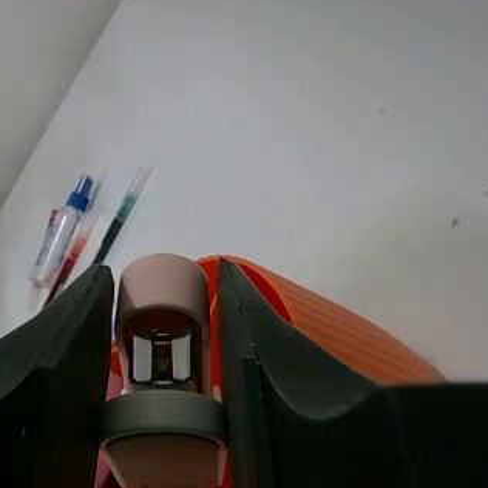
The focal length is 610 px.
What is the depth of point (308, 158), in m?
0.379
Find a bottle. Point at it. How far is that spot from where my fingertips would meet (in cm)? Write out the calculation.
Where the fingertips would meet: pixel (166, 274), depth ≈ 14.9 cm
Bottle: pixel (67, 221), depth ≈ 66.7 cm
Forward = object depth − fingertip depth = 66.7 − 14.9 = 51.8 cm
Right of the fingertips ≈ -12.7 cm
Down from the fingertips ≈ 0.9 cm
Straight-line distance = √(forward² + right² + down²) = √(51.8² + (-12.7)² + 0.9²) = 53.3 cm
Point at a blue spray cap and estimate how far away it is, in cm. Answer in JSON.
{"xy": [81, 195], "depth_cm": 67.2}
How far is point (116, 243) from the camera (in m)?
0.580
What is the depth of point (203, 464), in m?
0.114
